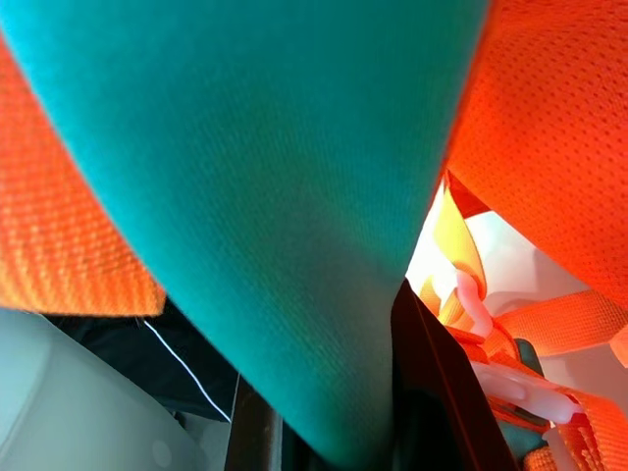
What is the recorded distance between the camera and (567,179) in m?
0.097

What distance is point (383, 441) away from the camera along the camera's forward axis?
6.1cm

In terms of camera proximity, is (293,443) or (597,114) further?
(597,114)

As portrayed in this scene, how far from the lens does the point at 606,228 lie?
0.306 ft

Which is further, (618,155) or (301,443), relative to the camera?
(618,155)

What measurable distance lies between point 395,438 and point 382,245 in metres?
0.031

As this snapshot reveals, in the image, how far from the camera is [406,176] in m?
0.061

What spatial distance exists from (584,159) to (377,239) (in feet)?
0.219

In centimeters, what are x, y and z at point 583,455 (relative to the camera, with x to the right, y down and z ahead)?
(7.4, 5.9, 10.3)

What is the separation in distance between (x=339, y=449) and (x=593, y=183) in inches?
3.30

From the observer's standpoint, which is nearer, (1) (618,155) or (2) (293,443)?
(2) (293,443)

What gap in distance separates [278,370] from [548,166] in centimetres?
8.9

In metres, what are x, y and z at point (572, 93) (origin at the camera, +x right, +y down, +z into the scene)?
(0.061, -0.033, 0.088)

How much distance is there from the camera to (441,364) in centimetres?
6.5

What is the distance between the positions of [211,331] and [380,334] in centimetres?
2.6

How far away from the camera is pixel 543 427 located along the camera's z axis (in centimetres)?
10.7

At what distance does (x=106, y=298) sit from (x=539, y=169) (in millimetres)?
106

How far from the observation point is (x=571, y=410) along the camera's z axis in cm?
10.7

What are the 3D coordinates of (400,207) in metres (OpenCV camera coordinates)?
(0.015, -0.004, 0.062)

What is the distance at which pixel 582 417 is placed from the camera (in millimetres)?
106

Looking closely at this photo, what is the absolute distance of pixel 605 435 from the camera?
10.3 cm
